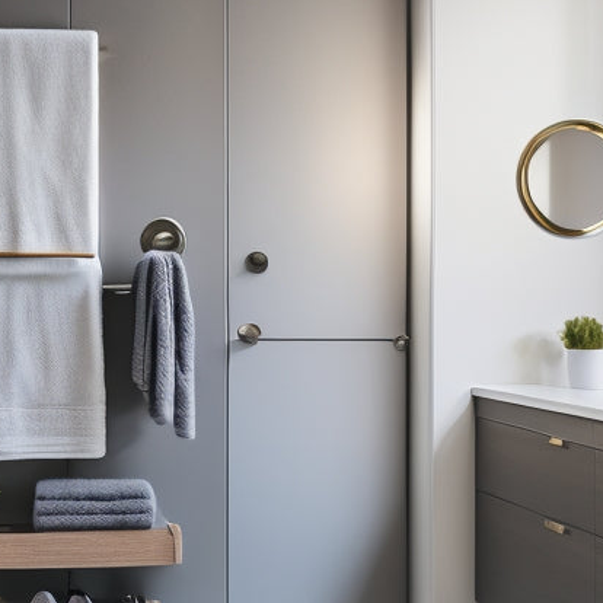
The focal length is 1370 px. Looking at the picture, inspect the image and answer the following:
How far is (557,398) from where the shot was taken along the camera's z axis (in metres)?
3.15

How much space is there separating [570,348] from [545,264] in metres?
0.25

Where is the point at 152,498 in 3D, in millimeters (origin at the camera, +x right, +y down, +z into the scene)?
(-381, 505, 3544)

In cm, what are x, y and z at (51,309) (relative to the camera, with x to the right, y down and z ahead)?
(-64, 2, 355)

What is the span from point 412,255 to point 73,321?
0.93 m

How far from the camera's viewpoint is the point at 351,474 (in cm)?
374

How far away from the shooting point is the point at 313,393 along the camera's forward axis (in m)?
3.73

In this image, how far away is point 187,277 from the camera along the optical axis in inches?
145

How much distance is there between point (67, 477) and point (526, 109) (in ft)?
5.10

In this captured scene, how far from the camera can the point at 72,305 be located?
3.55m

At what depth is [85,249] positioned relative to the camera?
353 centimetres

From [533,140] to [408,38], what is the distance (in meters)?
0.49

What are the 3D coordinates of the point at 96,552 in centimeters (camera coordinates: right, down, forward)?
(-52, 64, 352)

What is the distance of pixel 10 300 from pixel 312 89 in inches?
38.6

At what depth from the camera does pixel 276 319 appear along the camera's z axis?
372 centimetres

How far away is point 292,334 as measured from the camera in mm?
3722

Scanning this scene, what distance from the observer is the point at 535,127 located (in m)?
3.58

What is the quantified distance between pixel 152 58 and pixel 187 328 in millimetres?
746
